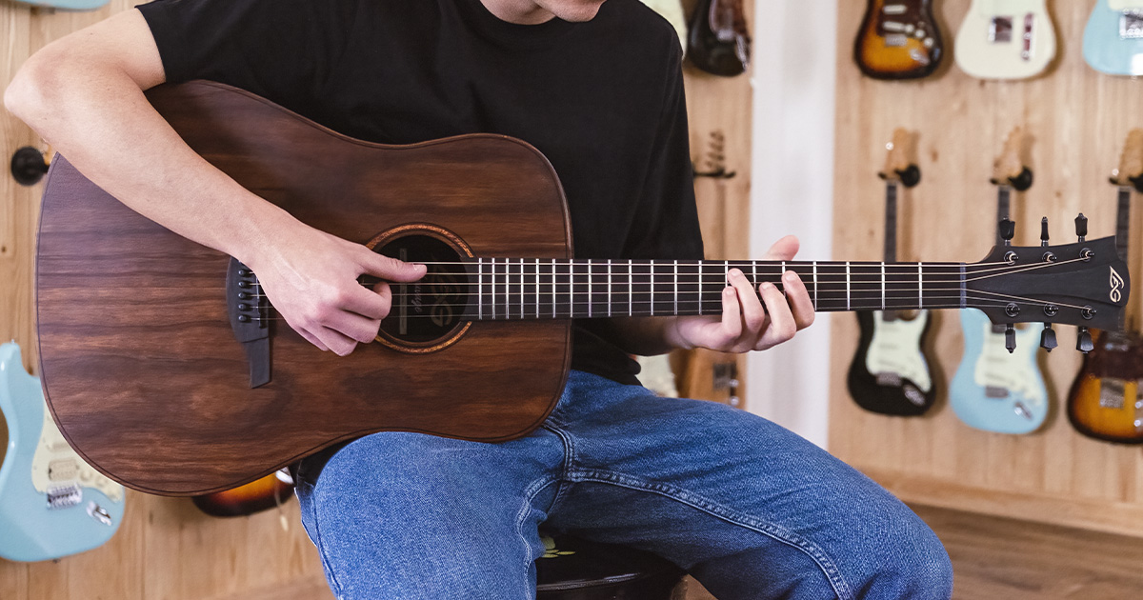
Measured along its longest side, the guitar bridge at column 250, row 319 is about 11.1 centimeters.
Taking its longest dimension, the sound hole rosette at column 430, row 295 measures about 11.7 centimeters.
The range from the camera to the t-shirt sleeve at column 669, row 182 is 133.8 centimeters.
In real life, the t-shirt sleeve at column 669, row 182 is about 23.7 centimeters long.
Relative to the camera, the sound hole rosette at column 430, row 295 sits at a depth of 110.1 centimeters.
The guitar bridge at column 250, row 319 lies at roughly 106.4 centimeters from the camera.
